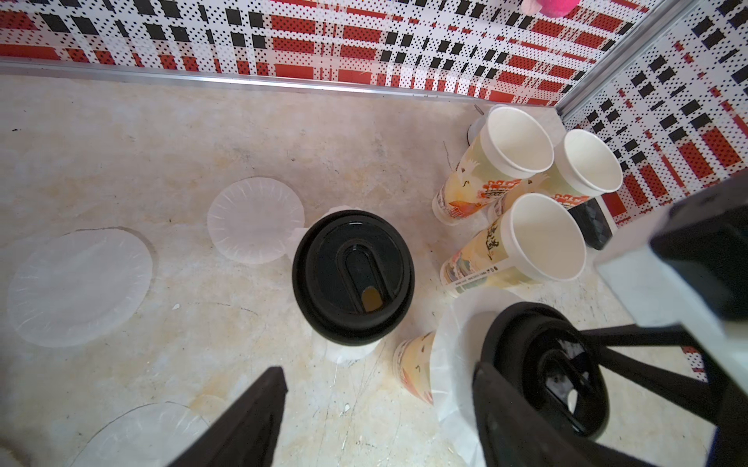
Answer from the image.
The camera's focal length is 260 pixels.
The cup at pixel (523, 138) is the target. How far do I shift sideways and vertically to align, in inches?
7.1 to the right, then 1.4 up

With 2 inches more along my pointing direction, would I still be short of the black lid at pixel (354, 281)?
yes

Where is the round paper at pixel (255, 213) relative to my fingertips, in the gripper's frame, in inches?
6.5 to the left, then 2.1 down, then 10.4 forward

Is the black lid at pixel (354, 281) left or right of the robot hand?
left

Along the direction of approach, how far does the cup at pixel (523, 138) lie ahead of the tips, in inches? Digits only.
11.0

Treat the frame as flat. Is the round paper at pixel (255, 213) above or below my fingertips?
above

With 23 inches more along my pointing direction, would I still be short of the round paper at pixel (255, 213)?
no

